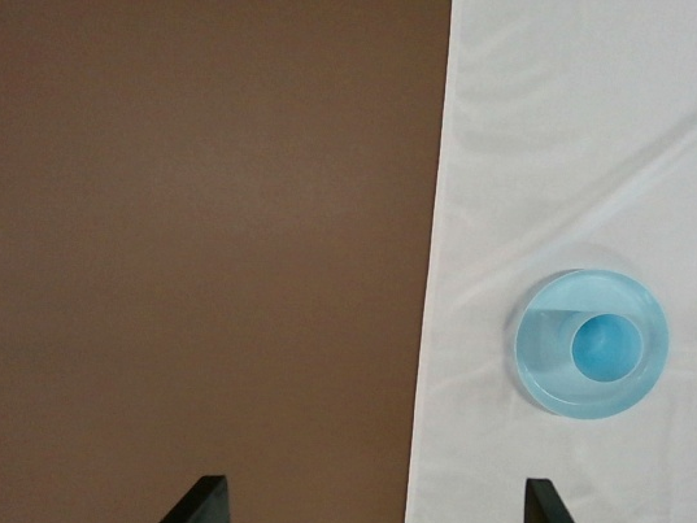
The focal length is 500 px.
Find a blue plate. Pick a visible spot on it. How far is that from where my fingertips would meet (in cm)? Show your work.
Where the fingertips would meet: pixel (376, 507), depth ≈ 16.4 cm
Blue plate: pixel (592, 336), depth ≈ 59.4 cm
Forward = object depth − fingertip depth = 59.4 − 16.4 = 43.0 cm
Right of the fingertips ≈ 22.9 cm
Down from the fingertips ≈ -3.9 cm
Distance = √(forward² + right² + down²) = √(43.0² + 22.9² + (-3.9)²) = 48.9 cm
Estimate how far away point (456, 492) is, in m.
0.65
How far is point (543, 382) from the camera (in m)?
0.62
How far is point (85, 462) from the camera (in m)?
0.65
